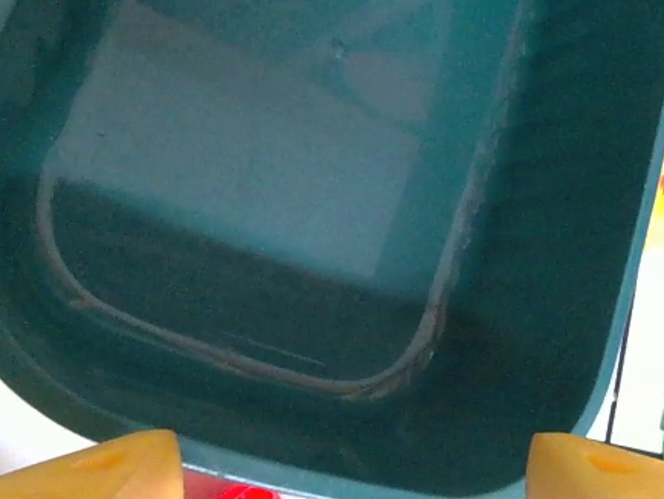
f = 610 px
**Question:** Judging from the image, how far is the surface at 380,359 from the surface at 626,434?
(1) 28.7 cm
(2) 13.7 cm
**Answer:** 2

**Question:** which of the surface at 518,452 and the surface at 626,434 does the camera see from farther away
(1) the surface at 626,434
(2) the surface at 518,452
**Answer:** 1

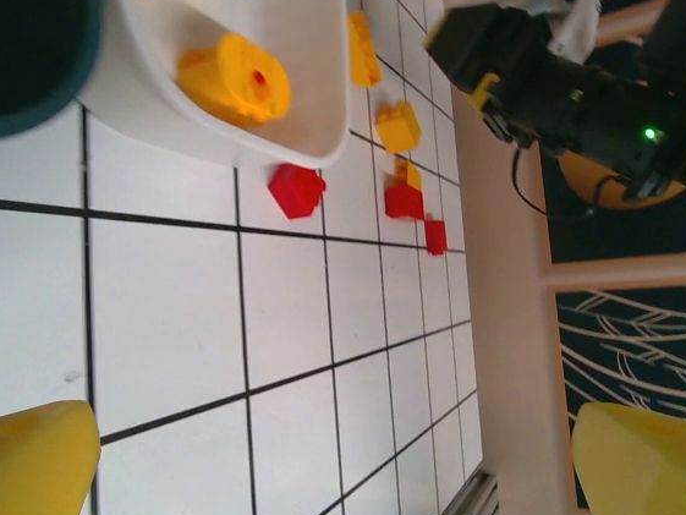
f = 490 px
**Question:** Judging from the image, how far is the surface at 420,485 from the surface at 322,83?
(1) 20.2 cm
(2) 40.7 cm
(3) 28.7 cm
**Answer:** 2

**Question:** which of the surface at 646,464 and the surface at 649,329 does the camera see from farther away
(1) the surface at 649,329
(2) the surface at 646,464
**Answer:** 1

